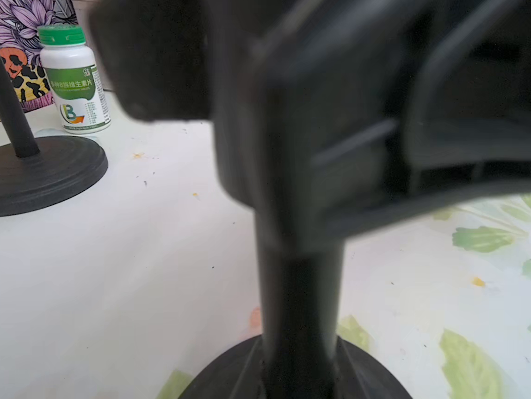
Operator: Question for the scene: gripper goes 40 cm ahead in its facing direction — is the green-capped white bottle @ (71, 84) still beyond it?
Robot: No.
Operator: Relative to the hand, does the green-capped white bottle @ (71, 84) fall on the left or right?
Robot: It's left for the green-capped white bottle @ (71, 84).
